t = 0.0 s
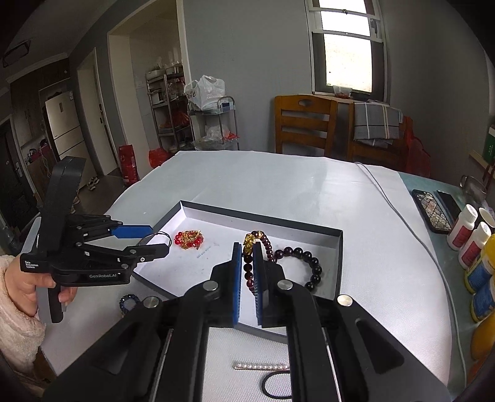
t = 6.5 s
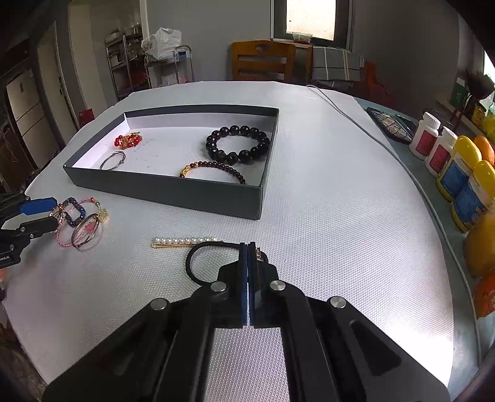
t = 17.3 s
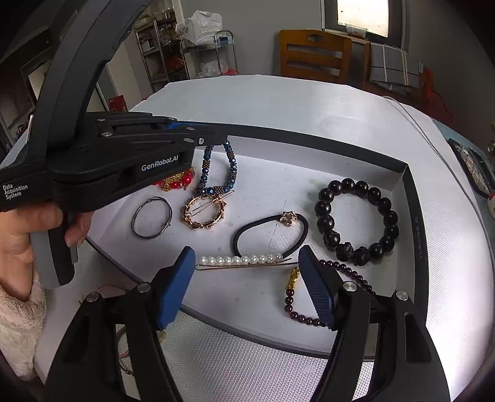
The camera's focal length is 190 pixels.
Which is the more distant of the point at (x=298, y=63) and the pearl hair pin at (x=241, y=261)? The point at (x=298, y=63)
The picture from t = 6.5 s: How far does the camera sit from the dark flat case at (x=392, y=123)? 32.4 cm
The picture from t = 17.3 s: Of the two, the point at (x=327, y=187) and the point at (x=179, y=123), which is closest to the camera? The point at (x=179, y=123)
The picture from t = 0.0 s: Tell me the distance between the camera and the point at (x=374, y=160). 93.6 cm
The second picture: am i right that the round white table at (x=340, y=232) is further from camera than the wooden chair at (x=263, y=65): No
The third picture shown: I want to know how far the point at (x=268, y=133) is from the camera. 18.2 cm
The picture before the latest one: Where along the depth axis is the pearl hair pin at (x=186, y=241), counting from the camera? 15.2 cm
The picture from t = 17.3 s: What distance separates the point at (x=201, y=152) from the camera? 22.6 cm
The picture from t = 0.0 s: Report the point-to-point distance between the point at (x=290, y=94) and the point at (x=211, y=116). 56.2 cm
